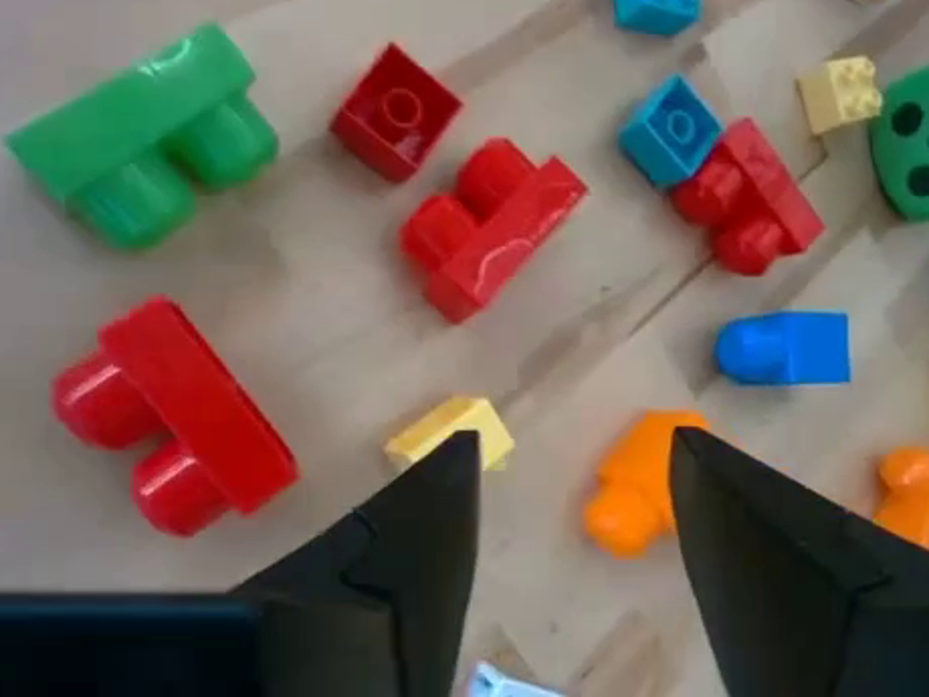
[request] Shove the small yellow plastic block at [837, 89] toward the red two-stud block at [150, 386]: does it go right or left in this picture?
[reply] left
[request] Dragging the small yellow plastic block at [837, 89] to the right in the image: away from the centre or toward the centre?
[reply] away from the centre
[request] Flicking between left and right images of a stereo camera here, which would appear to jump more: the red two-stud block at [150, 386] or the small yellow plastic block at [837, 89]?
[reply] the red two-stud block
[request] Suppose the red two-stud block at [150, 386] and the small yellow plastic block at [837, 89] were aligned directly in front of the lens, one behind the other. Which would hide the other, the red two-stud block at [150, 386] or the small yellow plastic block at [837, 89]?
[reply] the red two-stud block
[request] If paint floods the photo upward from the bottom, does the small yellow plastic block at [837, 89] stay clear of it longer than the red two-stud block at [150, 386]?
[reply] yes
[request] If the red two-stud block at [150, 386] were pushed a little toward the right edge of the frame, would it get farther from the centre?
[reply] no
